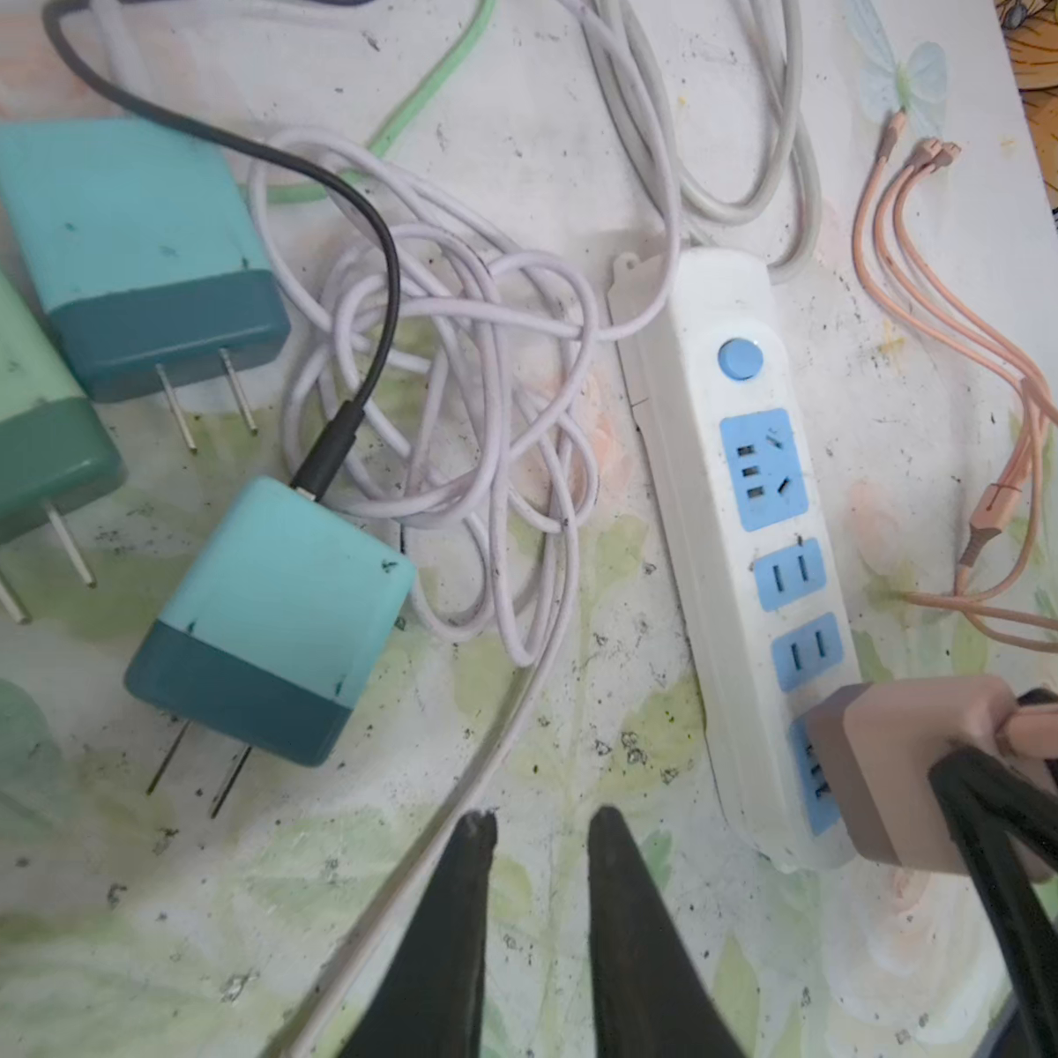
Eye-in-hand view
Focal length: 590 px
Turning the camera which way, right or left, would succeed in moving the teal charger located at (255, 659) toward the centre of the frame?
Left.
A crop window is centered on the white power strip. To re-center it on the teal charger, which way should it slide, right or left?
Left.
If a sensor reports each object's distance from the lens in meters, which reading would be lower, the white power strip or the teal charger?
The teal charger.
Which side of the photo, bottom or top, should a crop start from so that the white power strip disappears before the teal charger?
Top.
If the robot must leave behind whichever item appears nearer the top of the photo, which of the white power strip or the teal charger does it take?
The teal charger.
